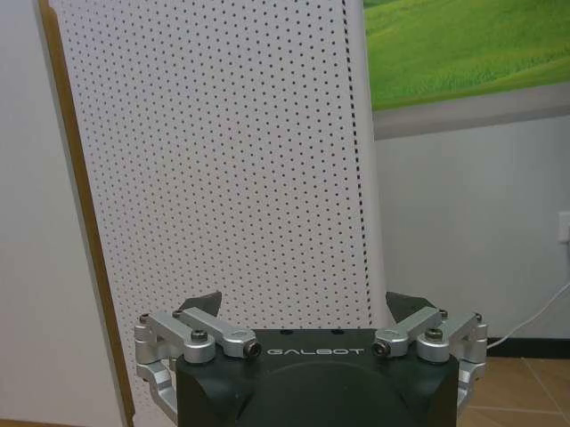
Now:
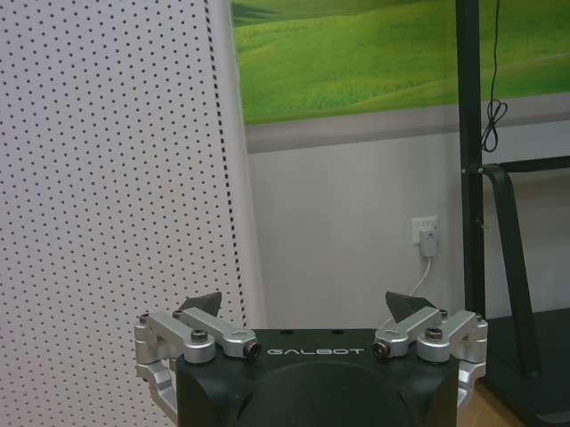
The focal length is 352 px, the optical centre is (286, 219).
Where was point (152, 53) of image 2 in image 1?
[290, 50]
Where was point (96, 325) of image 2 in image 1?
[235, 301]
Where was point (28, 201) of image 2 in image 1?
[183, 190]
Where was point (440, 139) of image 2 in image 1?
out of view
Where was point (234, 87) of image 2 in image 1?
[367, 77]
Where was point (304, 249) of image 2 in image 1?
[425, 241]
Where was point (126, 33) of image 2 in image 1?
[266, 33]
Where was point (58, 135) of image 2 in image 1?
[207, 132]
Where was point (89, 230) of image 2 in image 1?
[231, 217]
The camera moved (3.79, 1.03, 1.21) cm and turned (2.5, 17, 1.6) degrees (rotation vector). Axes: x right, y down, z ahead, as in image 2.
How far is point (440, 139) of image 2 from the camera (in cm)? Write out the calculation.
In image 1: out of view, so can't triangulate
Estimated depth ~ 108.2 cm
